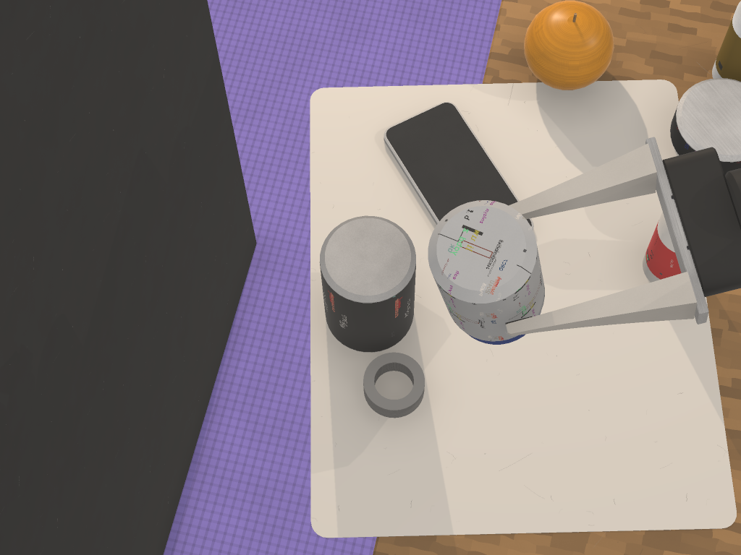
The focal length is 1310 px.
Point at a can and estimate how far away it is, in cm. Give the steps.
Pixel: (368, 282)
Edge pixels: (322, 284), (415, 284)
Size in the image = 415 - 322 = 93 px
Physical size ≈ 7.1 cm
Distance = focal length * physical size / size in the image = 1310 * 7.1 / 93 = 100.0 cm
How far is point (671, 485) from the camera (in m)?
1.036
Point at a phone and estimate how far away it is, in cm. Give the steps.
Pixel: (446, 161)
Edge pixels: (414, 188), (482, 146)
Size in the image = sqrt((482 - 414)^2 + (188 - 146)^2) = 80 px
Physical size ≈ 7.4 cm
Distance = focal length * physical size / size in the image = 1310 * 7.4 / 80 = 121.2 cm
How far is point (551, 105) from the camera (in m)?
1.185
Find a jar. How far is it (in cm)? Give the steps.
Pixel: (487, 269)
Edge pixels: (436, 283), (540, 262)
Size in the image = sqrt((540 - 436)^2 + (283 - 262)^2) = 106 px
Physical size ≈ 6.2 cm
Distance = focal length * physical size / size in the image = 1310 * 6.2 / 106 = 76.6 cm
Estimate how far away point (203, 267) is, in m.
1.718
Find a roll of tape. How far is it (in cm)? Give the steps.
Pixel: (390, 365)
Edge pixels: (394, 353), (394, 417)
Size in the image = 417 - 353 = 64 px
Physical size ≈ 5.2 cm
Distance = focal length * physical size / size in the image = 1310 * 5.2 / 64 = 106.4 cm
